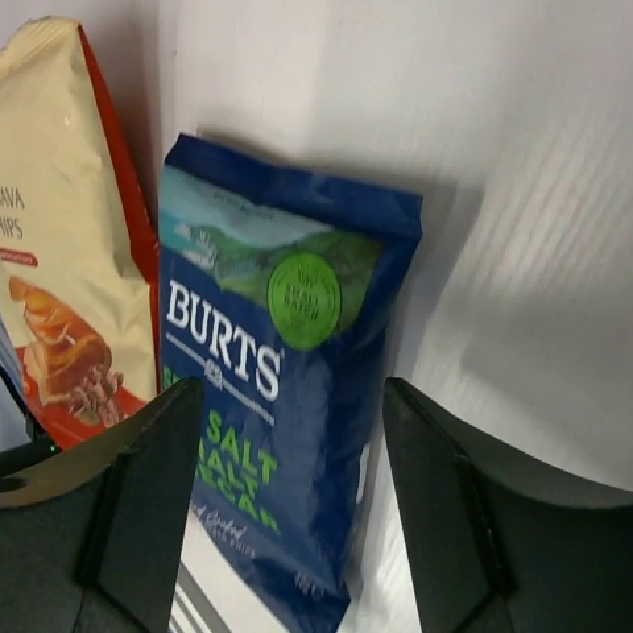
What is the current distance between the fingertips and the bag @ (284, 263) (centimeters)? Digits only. 4.2
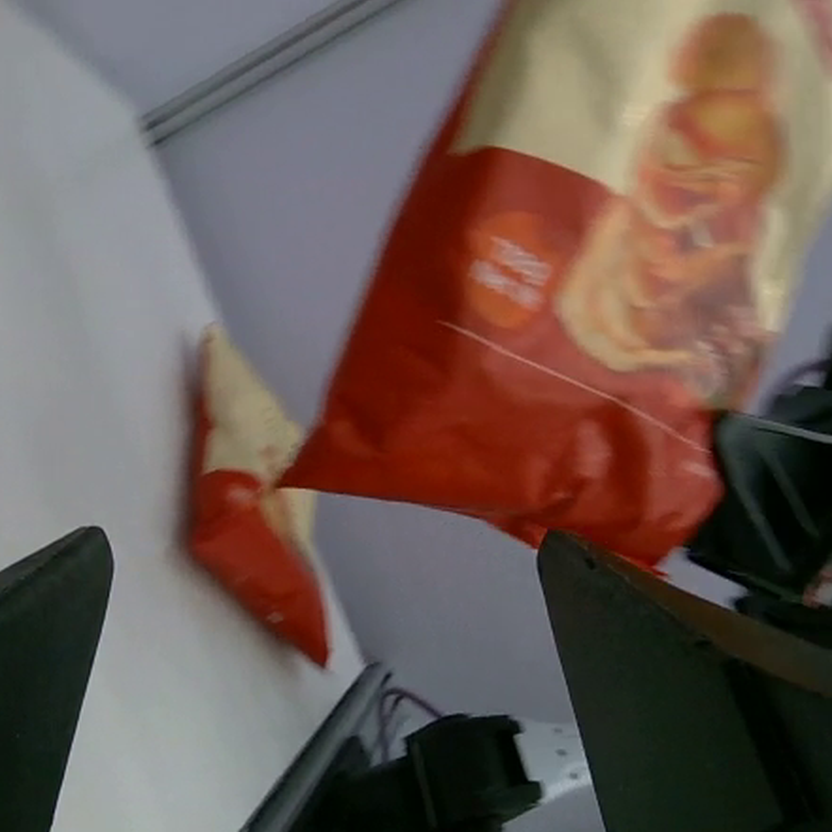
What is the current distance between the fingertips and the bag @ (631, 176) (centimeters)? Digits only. 16.0
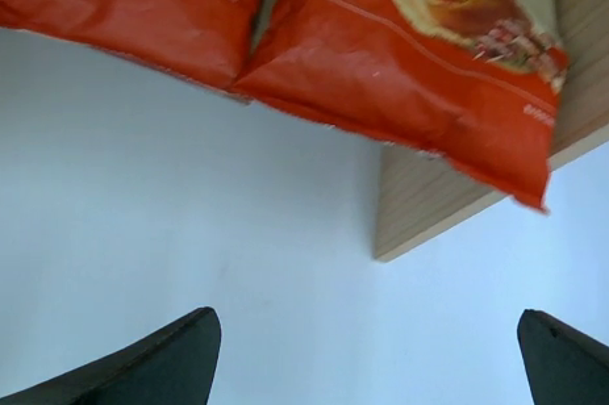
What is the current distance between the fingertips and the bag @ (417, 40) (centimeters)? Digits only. 15.9
